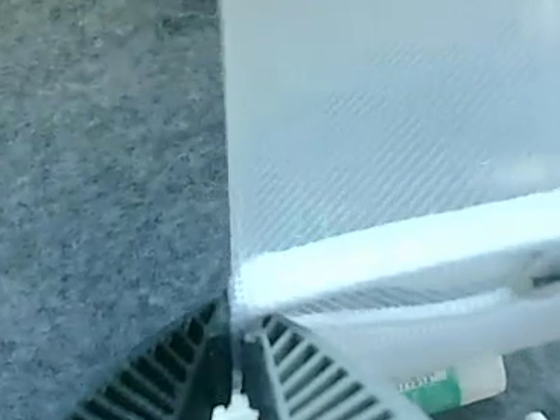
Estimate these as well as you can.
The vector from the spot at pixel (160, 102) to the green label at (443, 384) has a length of 0.12 m.
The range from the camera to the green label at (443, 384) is 0.17 m.
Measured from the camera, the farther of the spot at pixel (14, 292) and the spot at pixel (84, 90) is the spot at pixel (84, 90).
